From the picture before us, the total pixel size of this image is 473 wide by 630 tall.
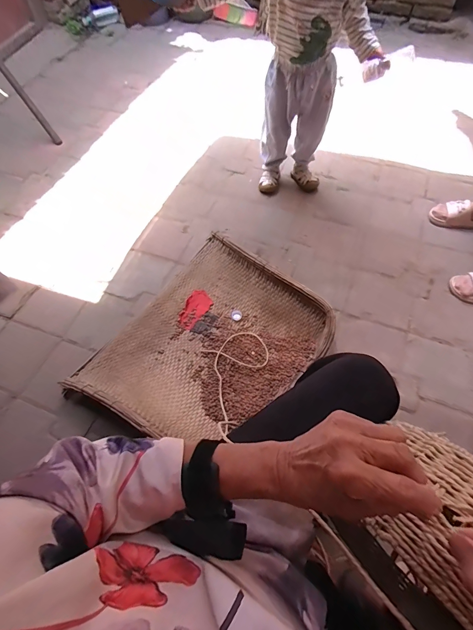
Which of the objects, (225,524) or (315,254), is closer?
(225,524)

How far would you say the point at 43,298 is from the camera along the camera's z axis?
3.896 ft

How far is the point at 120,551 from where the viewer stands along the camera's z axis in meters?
0.268

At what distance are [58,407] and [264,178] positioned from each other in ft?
3.796

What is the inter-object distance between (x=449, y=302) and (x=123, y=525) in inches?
48.03

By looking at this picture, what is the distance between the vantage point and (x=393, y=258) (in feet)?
4.053

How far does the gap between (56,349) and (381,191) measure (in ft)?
4.662

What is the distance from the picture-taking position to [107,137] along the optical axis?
5.822ft

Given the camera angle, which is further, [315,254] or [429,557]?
[315,254]

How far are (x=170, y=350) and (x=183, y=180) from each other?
845 mm

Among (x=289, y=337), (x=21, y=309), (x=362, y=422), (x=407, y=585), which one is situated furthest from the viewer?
(x=21, y=309)

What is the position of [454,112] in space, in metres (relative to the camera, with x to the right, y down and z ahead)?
(1.178, -1.096, 1.806)

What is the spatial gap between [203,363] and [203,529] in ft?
2.279

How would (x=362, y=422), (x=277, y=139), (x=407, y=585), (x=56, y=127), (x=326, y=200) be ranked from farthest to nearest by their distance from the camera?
1. (x=56, y=127)
2. (x=326, y=200)
3. (x=277, y=139)
4. (x=407, y=585)
5. (x=362, y=422)

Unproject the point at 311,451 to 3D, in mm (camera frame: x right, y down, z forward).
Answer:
(64, 116, 283)

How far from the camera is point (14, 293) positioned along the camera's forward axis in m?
1.199

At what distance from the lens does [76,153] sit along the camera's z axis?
5.625 feet

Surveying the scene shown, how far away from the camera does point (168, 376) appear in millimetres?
984

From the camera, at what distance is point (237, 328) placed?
1.066 meters

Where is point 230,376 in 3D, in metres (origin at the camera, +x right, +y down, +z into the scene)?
(-0.018, 0.177, 0.969)

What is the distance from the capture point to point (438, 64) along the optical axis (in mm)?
2005

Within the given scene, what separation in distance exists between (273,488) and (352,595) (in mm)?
591

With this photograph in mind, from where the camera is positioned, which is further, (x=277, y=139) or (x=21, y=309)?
(x=277, y=139)
